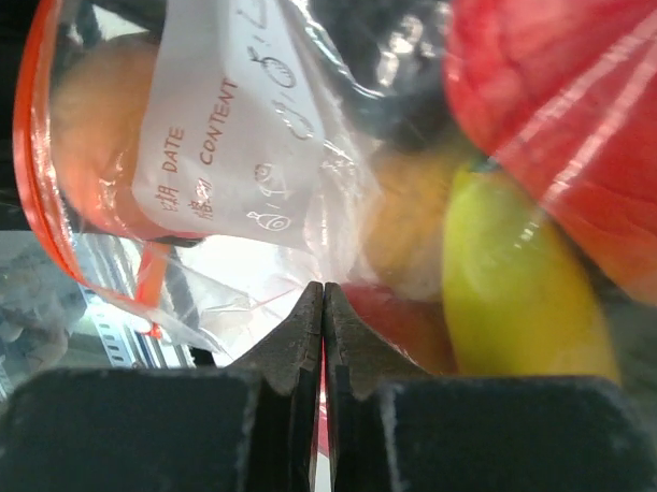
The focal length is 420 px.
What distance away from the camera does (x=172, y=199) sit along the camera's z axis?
141mm

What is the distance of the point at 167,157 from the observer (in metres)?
0.136

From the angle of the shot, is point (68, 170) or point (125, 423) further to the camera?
point (68, 170)

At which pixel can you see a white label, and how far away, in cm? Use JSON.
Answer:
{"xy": [220, 124], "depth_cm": 13.6}

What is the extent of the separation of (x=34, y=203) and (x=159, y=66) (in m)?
0.065

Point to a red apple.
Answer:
(560, 124)

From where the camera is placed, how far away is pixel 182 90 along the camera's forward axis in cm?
13.3

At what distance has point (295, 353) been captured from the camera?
0.084 m

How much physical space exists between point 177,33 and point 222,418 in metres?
0.128

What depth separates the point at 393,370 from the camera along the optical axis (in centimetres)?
7.6

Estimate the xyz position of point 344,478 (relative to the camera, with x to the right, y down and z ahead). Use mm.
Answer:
(3, 37, 67)

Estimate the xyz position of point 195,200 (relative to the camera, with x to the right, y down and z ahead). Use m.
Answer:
(-0.045, -0.015, 0.141)

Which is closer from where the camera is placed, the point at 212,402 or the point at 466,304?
the point at 212,402

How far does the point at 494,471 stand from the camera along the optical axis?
30 millimetres

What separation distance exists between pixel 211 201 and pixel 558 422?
0.418 ft

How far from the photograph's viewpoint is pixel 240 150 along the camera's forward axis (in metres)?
0.139

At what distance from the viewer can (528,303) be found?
0.412 ft
